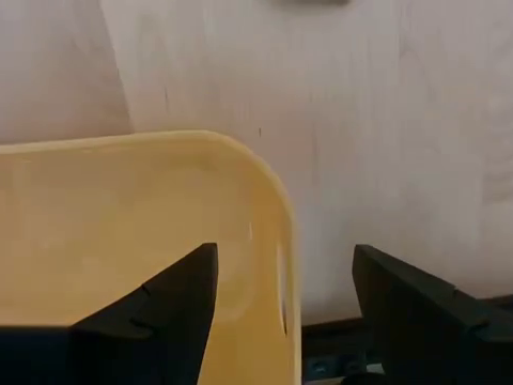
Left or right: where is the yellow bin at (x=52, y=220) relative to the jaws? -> To reach the yellow bin at (x=52, y=220), the hand has to go left.
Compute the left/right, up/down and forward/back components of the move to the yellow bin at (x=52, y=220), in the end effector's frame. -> Using the gripper's own axes, the move from the fingertips to the yellow bin at (x=52, y=220) is 12.5 centimetres left, 2.6 centimetres down and 8.1 centimetres forward.
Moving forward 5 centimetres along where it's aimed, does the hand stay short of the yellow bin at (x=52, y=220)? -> Yes.
